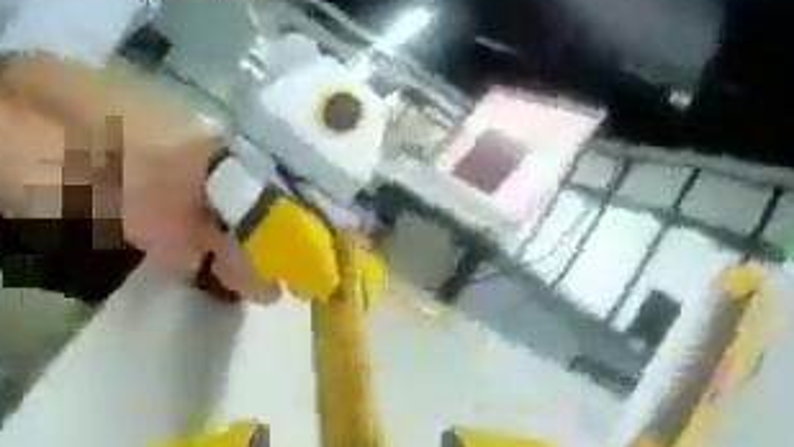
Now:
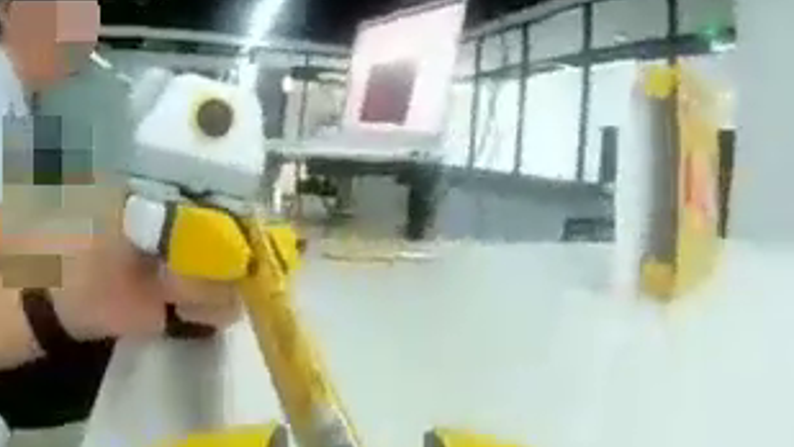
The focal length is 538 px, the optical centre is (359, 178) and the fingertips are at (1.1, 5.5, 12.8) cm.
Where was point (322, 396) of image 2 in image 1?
out of view
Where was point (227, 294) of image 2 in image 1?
[276, 283]
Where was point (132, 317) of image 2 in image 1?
[168, 241]
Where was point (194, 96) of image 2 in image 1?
[330, 82]
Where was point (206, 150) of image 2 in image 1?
[318, 137]
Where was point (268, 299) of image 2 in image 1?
[344, 338]
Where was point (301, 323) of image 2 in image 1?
[369, 370]
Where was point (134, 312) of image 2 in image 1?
[173, 239]
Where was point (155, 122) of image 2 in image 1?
[282, 88]
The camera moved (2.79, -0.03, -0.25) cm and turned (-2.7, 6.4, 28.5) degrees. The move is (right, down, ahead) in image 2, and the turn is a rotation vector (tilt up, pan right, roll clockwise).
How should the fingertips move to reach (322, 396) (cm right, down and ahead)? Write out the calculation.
Same point in image 1: out of view, so can't triangulate
Depth ≈ 14.5 cm
Right of the camera ≈ -1.1 cm
Down from the camera ≈ 6.3 cm
From the fingertips = (right, down, depth) - fingertips = (-1.1, 6.3, 14.5) - (1.1, 5.5, 12.8) = (-2.2, 0.8, 1.7) cm
Between the fingers? no
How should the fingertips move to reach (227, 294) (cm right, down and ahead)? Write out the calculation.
Same point in image 1: (276, 283)
Lens distortion: too large to triangulate
Depth ≈ 30.6 cm
Right of the camera ≈ -7.8 cm
Down from the camera ≈ 6.9 cm
From the fingertips = (right, down, depth) - fingertips = (-7.8, 6.9, 30.6) - (1.1, 5.5, 12.8) = (-8.9, 1.4, 17.8) cm
Between the fingers? no
